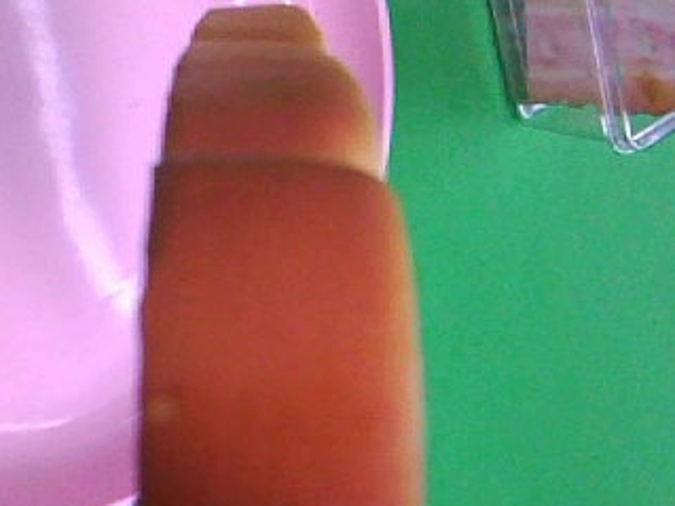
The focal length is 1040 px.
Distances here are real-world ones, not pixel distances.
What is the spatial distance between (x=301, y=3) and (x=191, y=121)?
9.14 inches

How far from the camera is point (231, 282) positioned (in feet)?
0.22

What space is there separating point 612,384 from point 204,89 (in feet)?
1.27

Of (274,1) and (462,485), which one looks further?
(462,485)

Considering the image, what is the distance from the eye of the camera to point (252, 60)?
9.3 cm

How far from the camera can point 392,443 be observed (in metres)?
0.07

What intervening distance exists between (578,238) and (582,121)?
70mm

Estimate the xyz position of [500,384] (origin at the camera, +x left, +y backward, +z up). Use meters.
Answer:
(-0.062, -0.403, -0.050)

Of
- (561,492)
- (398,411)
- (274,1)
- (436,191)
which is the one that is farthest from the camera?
(561,492)

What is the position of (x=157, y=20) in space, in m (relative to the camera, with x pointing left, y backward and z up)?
(0.049, -0.284, 0.063)

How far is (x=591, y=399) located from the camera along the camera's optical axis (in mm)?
439

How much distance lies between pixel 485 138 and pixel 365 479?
1.060 ft

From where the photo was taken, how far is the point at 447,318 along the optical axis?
1.247 ft

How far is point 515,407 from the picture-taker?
410 millimetres

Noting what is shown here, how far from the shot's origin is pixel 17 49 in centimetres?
26.2

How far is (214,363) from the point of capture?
64mm

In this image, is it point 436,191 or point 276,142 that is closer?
point 276,142

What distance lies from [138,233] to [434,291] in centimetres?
12.5

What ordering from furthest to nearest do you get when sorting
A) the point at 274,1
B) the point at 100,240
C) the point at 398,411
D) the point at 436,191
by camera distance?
the point at 436,191, the point at 274,1, the point at 100,240, the point at 398,411

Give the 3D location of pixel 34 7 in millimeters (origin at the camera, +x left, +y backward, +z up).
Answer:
(77, -263, 62)

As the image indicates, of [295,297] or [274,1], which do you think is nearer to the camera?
[295,297]

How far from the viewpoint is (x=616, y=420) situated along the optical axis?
1.481 feet

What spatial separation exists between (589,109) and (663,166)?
0.10 meters
